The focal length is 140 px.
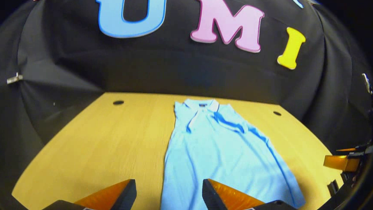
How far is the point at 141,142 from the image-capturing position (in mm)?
365

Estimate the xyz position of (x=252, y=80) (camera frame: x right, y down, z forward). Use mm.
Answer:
(344, -152, 662)

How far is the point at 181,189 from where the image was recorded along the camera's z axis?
23.1 centimetres

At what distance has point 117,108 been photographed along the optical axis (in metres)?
0.543

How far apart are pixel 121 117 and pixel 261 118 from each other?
59.5cm

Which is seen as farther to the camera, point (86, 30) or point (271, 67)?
point (271, 67)

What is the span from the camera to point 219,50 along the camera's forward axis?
0.567 meters

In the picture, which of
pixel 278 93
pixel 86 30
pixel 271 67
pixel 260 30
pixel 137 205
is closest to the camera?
pixel 137 205

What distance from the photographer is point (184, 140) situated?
0.382 meters

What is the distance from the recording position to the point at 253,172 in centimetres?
27.8

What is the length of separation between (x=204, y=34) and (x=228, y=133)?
45.2 cm

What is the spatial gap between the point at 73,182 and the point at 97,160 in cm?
9.9

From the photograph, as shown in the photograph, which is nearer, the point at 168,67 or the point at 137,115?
the point at 137,115

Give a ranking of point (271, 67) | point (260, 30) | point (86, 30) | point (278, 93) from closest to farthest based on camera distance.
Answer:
point (86, 30) < point (260, 30) < point (271, 67) < point (278, 93)

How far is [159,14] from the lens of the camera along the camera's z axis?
17.61 inches

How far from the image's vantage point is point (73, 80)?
1.793 ft

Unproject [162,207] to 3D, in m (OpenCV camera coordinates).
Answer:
(-0.039, 0.210, 0.184)

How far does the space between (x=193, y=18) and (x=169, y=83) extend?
0.375 meters

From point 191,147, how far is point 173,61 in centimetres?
42.3

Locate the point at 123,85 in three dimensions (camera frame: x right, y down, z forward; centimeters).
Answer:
(-32.2, -12.1, 67.2)

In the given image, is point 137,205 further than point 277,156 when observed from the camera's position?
No

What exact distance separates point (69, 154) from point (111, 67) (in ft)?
1.587

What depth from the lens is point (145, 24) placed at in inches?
18.21
